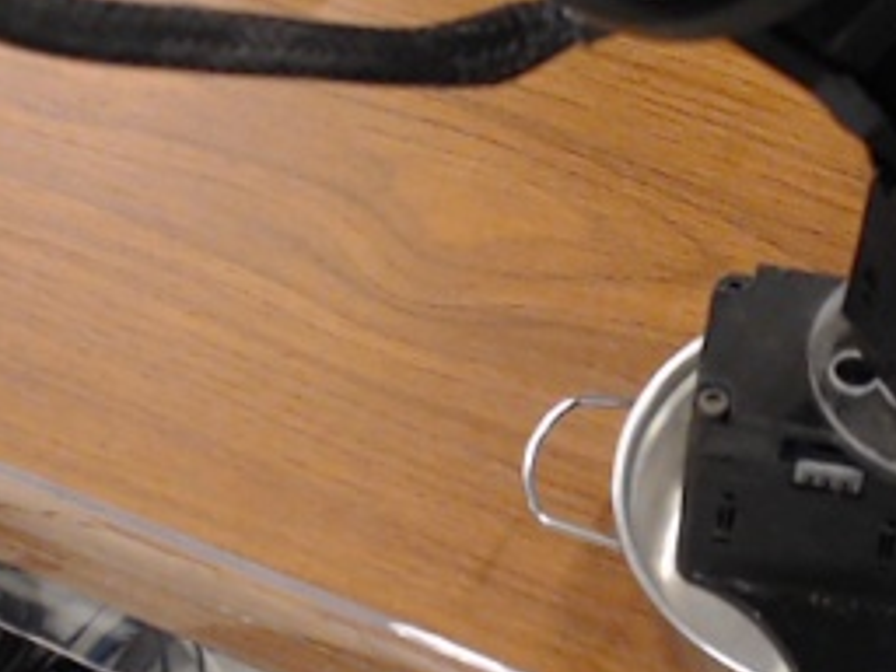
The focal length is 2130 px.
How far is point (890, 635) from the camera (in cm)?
32.5
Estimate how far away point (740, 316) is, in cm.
30.7
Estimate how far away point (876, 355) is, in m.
0.30
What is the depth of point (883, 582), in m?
0.32
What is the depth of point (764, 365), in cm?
30.2
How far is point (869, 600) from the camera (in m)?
0.33
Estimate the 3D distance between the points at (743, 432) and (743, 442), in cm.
0.3
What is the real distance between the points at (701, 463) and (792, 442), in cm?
1.5
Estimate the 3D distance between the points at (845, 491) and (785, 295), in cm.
3.0
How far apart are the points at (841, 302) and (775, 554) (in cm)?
4.2
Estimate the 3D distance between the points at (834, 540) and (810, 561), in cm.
0.7
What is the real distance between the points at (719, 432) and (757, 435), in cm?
0.5
